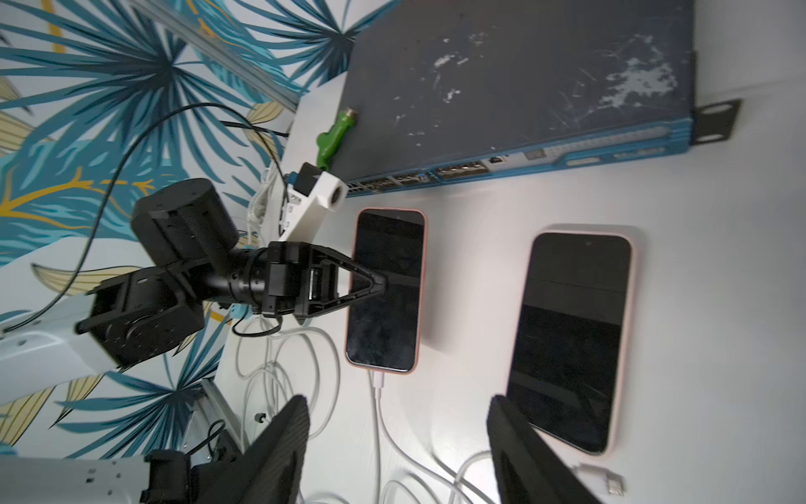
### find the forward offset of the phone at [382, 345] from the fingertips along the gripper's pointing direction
147 millimetres

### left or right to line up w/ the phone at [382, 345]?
left

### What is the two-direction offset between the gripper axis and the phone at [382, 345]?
left by 16 millimetres, down by 117 millimetres

